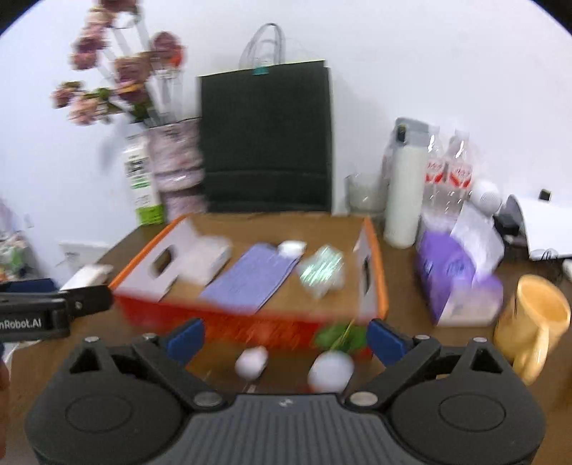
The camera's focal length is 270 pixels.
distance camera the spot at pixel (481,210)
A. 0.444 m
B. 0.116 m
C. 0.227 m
A. 0.444 m

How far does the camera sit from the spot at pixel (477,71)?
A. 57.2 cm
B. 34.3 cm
B. 34.3 cm

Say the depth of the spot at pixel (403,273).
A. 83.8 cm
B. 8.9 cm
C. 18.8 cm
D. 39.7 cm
D. 39.7 cm

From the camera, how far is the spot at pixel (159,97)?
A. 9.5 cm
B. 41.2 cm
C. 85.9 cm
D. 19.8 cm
B. 41.2 cm

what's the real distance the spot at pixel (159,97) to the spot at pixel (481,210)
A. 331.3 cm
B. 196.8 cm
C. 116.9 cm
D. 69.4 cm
D. 69.4 cm

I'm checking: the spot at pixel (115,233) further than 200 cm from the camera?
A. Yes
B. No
B. No

